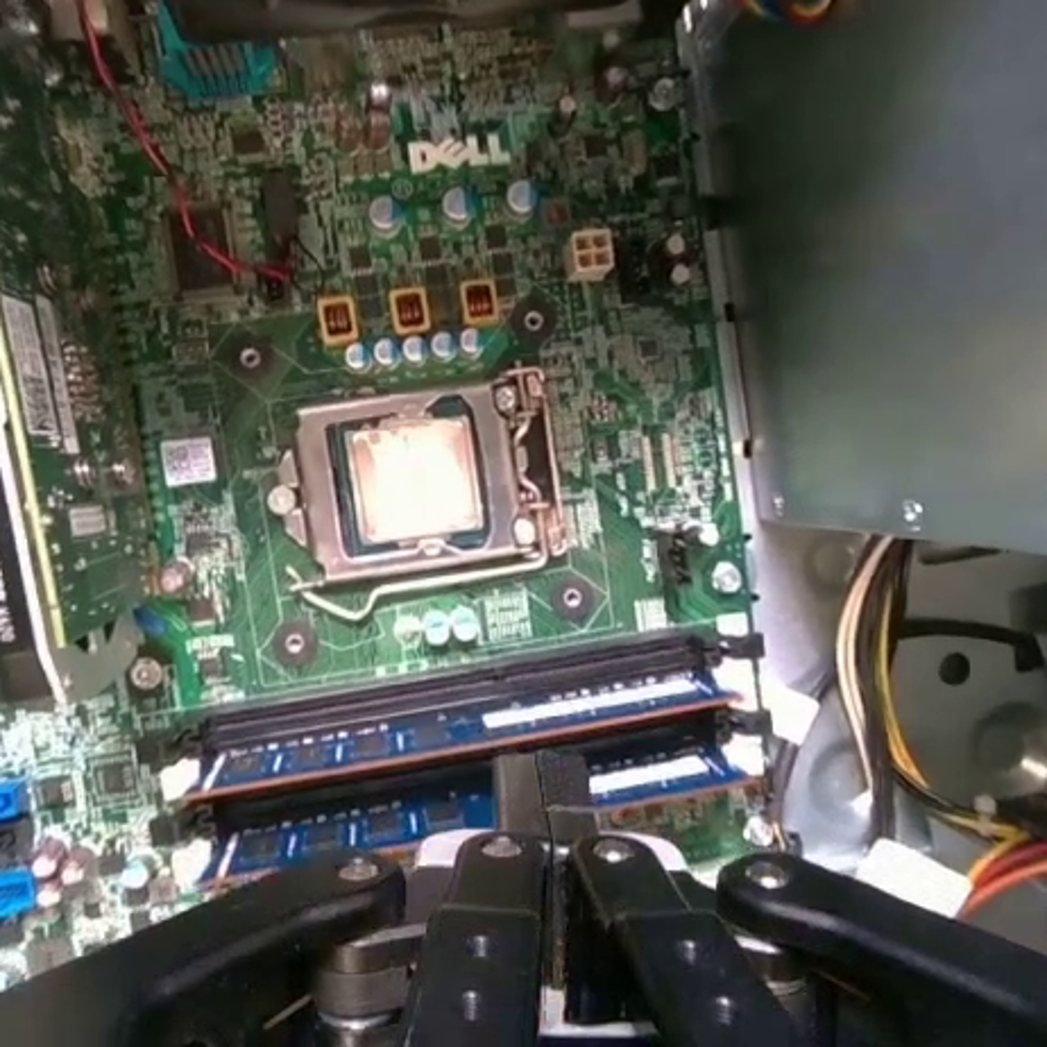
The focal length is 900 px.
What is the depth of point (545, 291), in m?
0.240
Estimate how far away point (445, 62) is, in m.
0.235
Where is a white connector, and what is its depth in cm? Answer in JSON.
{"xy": [590, 248], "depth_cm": 23.1}
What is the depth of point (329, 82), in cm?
23.2
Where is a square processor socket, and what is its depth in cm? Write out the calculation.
Position in the image: (433, 479)
Edges: (268, 500), (553, 461)
Size in pixels = √((553 − 268)² + (500 − 461)²) = 288 px
True size ≈ 7.6 cm
Distance = focal length × true size / size in pixels = 900 × 7.6 / 288 = 23.8 cm
